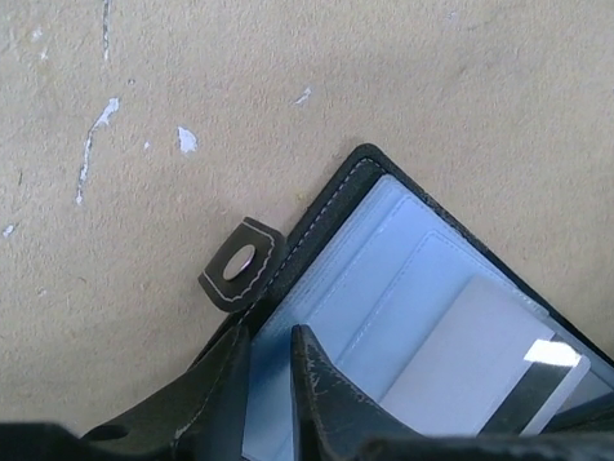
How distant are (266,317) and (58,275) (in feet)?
0.195

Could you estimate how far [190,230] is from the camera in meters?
0.145

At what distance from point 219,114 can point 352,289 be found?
65 mm

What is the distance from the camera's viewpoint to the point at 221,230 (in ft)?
0.486

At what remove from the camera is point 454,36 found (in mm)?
163

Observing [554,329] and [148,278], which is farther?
[554,329]

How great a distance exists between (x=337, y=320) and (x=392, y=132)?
0.062m

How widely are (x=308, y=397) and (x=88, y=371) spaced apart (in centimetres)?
8.3

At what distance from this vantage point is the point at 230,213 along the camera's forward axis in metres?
0.148

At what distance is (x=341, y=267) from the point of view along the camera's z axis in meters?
0.152

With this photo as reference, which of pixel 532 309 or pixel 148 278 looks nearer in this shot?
pixel 148 278

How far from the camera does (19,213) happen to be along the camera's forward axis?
0.132 m

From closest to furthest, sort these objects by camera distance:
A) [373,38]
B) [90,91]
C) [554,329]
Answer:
[90,91]
[373,38]
[554,329]

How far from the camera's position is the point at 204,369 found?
0.103 metres

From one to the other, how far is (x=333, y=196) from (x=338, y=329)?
0.041m

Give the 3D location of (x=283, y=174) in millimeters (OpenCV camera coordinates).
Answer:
(-7, -17, 152)

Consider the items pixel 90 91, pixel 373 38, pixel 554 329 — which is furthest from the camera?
pixel 554 329

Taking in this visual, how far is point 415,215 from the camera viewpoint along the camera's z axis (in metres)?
0.157

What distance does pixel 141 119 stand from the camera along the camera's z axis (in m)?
0.138

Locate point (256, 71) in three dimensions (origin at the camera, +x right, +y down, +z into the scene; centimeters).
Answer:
(-1.5, -4.6, 14.6)

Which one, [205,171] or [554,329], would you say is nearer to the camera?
[205,171]

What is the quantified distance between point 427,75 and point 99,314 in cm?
12.3

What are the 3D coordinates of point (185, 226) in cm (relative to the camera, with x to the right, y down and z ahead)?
(-3.5, -0.1, 14.5)
